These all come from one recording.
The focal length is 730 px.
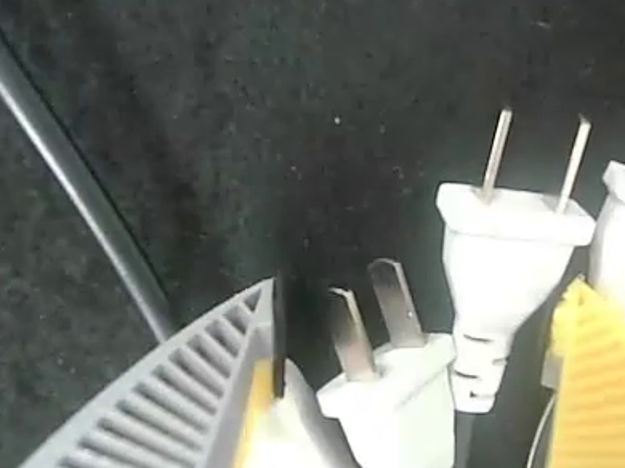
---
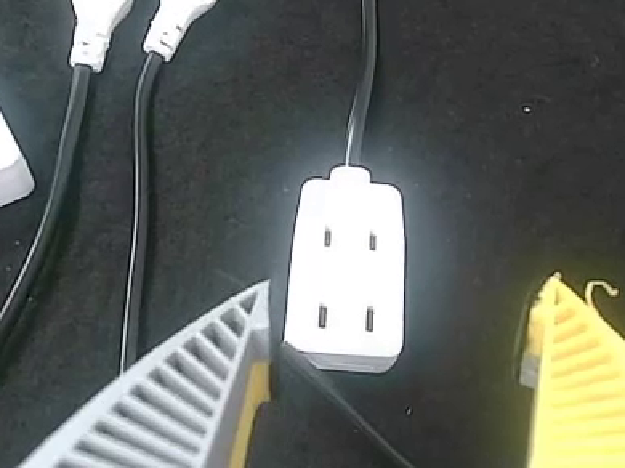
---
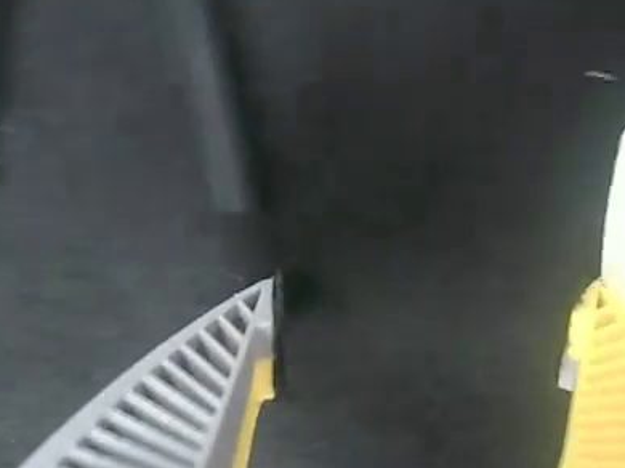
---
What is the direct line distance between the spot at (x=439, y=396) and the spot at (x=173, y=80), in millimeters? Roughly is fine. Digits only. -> 74
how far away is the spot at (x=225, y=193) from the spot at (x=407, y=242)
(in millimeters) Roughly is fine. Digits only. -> 32
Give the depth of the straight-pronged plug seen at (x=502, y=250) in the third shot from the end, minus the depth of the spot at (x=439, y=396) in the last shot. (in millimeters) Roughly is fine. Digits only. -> -38
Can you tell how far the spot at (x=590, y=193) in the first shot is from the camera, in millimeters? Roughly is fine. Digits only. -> 113
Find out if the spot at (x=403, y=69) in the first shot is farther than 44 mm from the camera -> yes
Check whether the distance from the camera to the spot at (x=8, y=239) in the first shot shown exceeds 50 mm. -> yes
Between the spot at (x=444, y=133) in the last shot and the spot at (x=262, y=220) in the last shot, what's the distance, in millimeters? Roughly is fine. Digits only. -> 34
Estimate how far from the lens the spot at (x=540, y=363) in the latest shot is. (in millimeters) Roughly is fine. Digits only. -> 132
